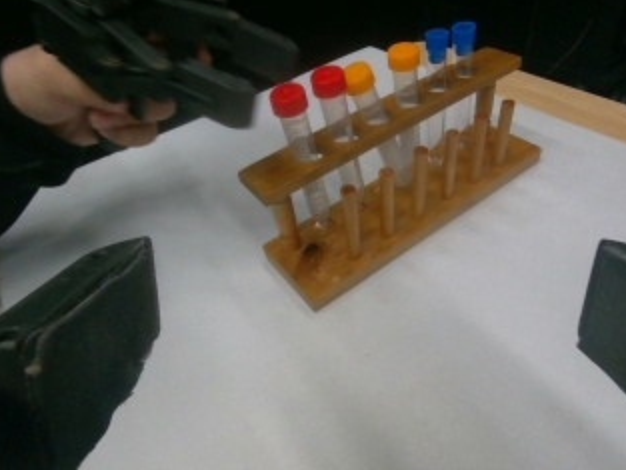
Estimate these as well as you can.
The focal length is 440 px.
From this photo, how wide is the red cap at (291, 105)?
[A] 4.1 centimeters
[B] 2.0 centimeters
B

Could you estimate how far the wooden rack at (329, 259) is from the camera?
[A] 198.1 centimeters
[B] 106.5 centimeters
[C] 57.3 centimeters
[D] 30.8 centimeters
D

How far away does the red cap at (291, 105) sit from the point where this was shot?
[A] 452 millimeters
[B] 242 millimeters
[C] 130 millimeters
B

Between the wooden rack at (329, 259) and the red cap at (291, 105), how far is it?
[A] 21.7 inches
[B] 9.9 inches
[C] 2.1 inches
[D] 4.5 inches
D

